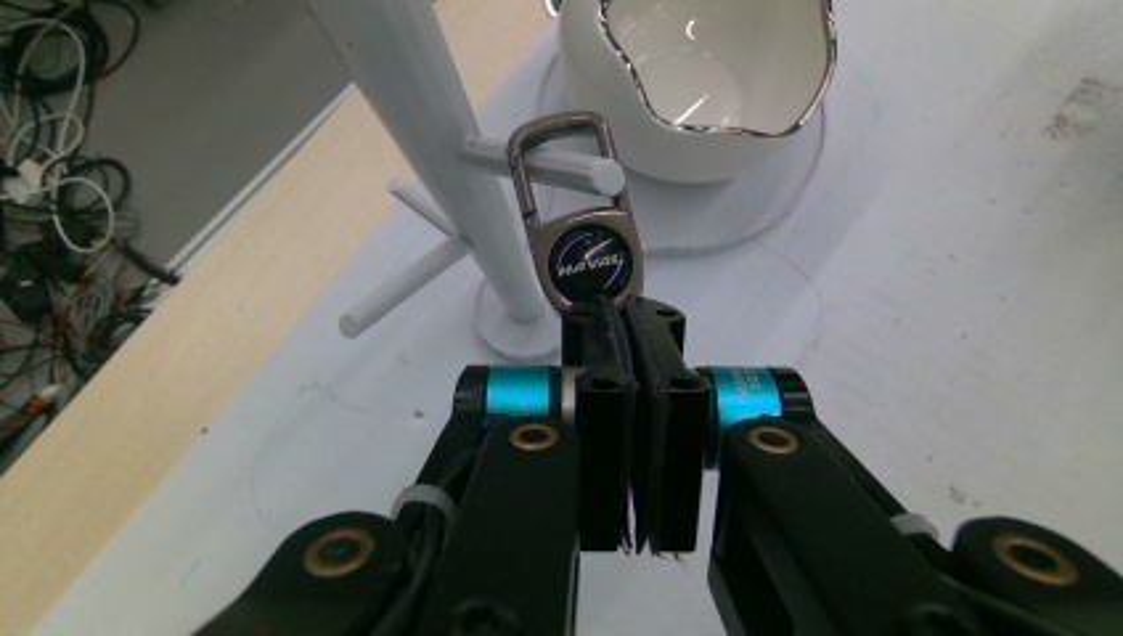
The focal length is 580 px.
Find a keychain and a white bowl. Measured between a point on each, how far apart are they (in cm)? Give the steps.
Keychain: pixel (584, 279), depth ~ 14.4 cm
White bowl: pixel (700, 72), depth ~ 32.9 cm
Gap in the image plane ~ 15.0 cm
Depth gap = 32.9 - 14.4 = 18.5 cm
Total distance = sqrt(gap in the image plane**2 + depth gap**2) = sqrt(15.0**2 + 18.5**2) = 23.8 cm
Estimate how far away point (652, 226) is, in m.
0.318
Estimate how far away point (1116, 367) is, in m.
0.302
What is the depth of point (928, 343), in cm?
31.0
